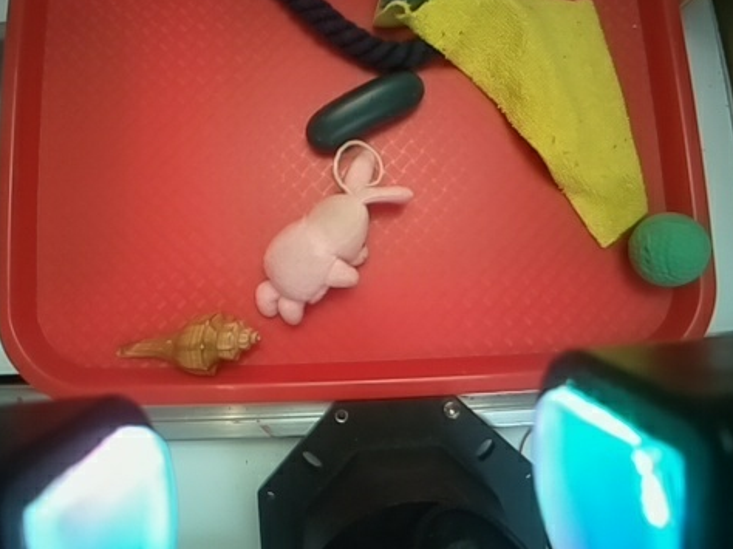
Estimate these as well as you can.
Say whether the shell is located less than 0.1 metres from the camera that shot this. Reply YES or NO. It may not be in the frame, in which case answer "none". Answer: NO
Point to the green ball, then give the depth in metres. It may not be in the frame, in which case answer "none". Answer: (667, 249), 0.29 metres
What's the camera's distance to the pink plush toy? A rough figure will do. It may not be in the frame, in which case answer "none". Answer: approx. 0.29 metres
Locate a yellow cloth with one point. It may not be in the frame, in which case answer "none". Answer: (551, 99)
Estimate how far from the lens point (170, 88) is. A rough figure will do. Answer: approx. 0.32 metres
